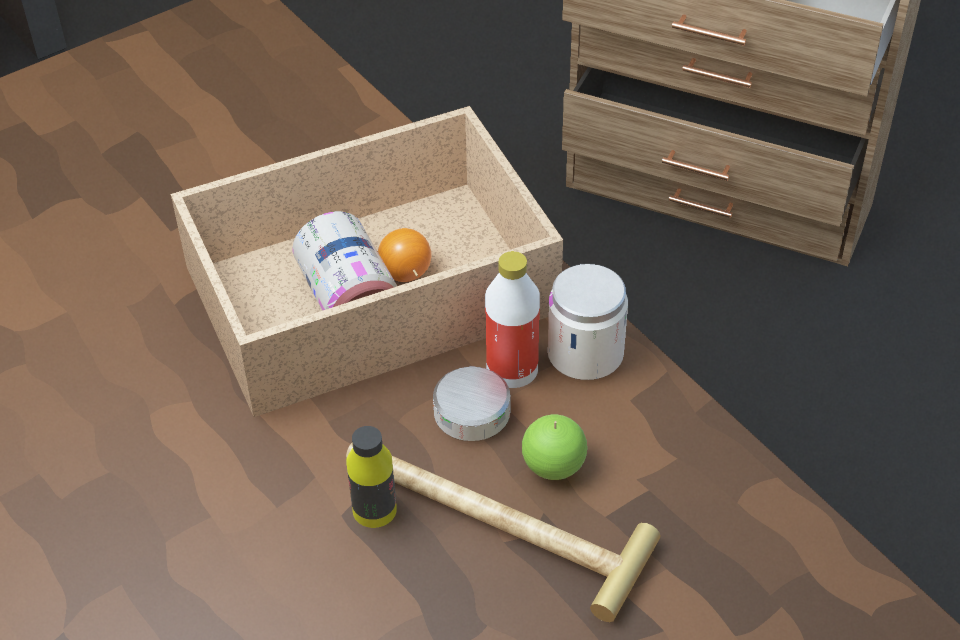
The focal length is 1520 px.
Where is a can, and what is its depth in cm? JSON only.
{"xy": [471, 403], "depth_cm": 165.9}
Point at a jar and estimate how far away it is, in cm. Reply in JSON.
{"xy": [587, 322], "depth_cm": 165.4}
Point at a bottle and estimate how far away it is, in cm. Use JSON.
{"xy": [513, 322], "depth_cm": 164.0}
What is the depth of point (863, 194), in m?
2.828
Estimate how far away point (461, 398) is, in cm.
166.4
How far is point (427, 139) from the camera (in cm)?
186.6
